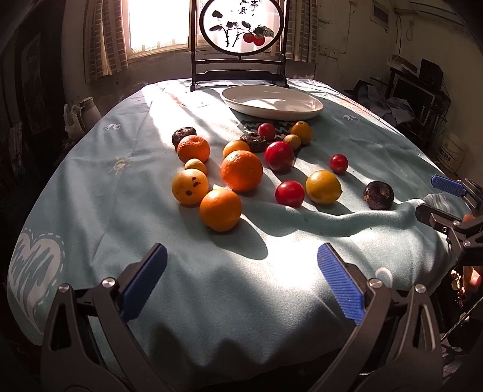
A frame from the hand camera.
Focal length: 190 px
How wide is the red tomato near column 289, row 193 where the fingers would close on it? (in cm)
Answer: 3.1 cm
